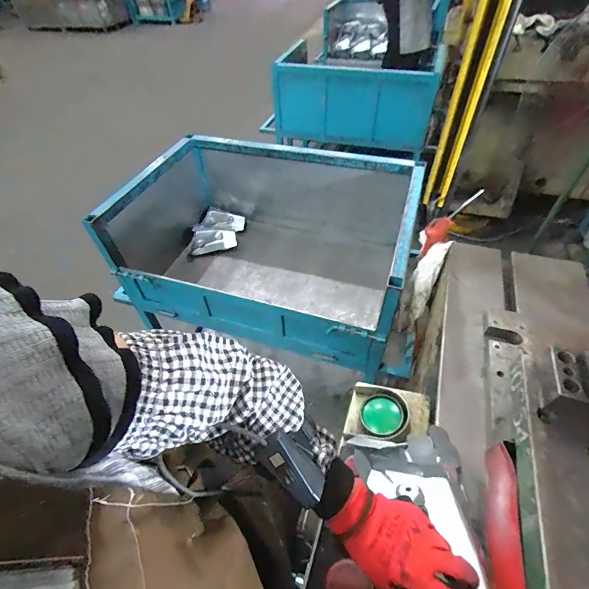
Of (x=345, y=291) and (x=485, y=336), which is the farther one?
(x=345, y=291)

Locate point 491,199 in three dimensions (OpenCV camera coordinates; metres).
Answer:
(1.459, -0.704, 2.481)

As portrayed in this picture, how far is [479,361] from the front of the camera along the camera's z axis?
62.7 cm

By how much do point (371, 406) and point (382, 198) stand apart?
3.188 ft

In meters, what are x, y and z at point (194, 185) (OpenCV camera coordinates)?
(-0.408, -0.443, 1.369)

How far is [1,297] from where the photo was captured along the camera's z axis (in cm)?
17.5

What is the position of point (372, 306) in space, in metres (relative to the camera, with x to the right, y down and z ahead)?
(0.290, 0.045, 1.247)

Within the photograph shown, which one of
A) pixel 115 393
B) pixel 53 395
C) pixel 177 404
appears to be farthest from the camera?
pixel 177 404

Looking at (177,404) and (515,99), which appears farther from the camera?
(515,99)

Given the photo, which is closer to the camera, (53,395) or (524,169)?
(53,395)

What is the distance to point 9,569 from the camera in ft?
0.448

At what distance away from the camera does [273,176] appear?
1433 millimetres

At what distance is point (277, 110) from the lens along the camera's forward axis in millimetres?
2293

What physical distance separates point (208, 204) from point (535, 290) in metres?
1.248

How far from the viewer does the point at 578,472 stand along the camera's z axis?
14.81 inches

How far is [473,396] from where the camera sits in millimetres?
586

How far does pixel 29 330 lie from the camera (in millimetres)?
169

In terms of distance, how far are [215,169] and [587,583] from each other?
150.9cm

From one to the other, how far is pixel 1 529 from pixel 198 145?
142.6cm

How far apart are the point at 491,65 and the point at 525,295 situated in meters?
0.455

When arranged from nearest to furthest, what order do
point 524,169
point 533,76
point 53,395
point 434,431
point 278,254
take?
point 53,395 → point 434,431 → point 278,254 → point 533,76 → point 524,169

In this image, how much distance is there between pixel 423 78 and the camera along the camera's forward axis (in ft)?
6.156

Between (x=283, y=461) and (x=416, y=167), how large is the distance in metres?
1.132
